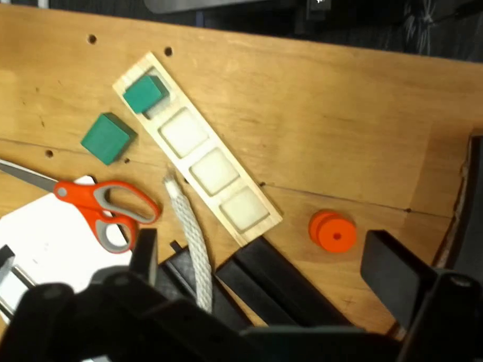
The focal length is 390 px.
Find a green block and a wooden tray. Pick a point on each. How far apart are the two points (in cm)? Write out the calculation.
Green block: at (144, 94), depth ~ 37.3 cm
Wooden tray: at (200, 150), depth ~ 39.7 cm
Offset across the image ~ 7.5 cm
Depth offset = 39.7 - 37.3 = 2.4 cm
Total distance = sqrt(offset across the image**2 + depth offset**2) = sqrt(7.5**2 + 2.4**2) = 7.9 cm
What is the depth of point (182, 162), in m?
0.402
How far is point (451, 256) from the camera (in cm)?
36.0
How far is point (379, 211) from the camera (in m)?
0.387
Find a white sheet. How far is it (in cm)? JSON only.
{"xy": [56, 232], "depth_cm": 45.6}
